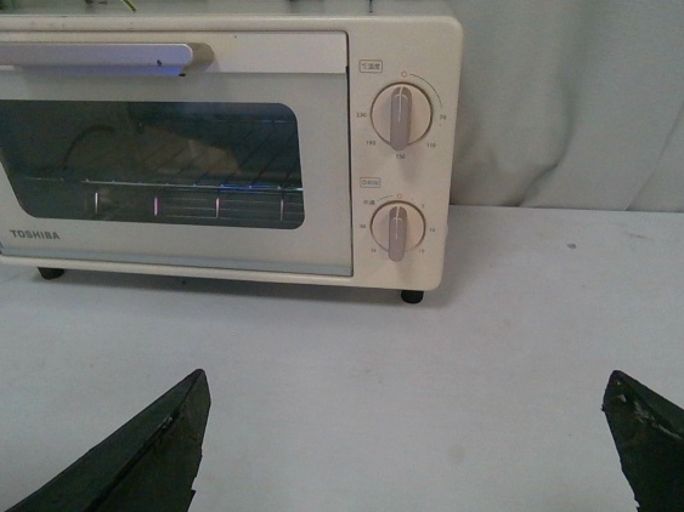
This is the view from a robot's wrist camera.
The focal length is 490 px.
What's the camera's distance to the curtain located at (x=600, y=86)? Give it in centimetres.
44.6 centimetres
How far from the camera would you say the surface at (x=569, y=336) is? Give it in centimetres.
34.1 centimetres
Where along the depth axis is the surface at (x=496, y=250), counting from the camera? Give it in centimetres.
45.0 centimetres
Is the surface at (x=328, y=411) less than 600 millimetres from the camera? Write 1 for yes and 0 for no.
1
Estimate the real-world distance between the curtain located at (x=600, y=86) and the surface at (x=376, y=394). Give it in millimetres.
362 millimetres
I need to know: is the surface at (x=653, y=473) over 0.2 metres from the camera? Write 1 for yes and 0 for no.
0
